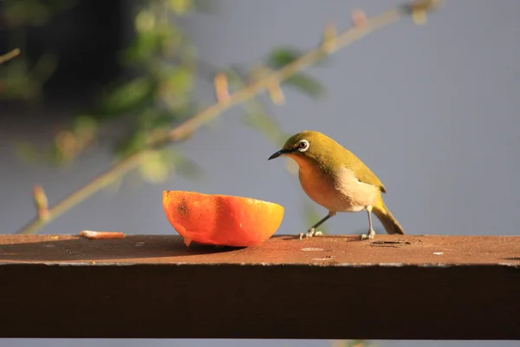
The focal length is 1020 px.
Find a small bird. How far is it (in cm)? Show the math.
Pixel: (337, 180)
Edges: (289, 139), (403, 232)
Span in pixels = √((403 - 289)² + (232 - 139)²) = 147 px
Actual span ≈ 10.1 cm
Distance = focal length · actual span / span in pixels = 1020 · 10.1 / 147 = 70.1 cm
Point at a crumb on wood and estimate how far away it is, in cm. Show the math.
Pixel: (101, 234)
Edges: (80, 234), (124, 235)
Span in pixels = √((124 - 80)² + (235 - 234)²) = 44 px
Actual span ≈ 2.7 cm
Distance = focal length · actual span / span in pixels = 1020 · 2.7 / 44 = 62.6 cm
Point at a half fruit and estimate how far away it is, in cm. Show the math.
Pixel: (221, 218)
Edges: (165, 212), (279, 225)
Span in pixels = √((279 - 165)² + (225 - 212)²) = 115 px
Actual span ≈ 6.2 cm
Distance = focal length · actual span / span in pixels = 1020 · 6.2 / 115 = 55.0 cm
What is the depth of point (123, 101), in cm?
83.1
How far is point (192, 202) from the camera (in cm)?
55.3
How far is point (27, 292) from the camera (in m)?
0.516
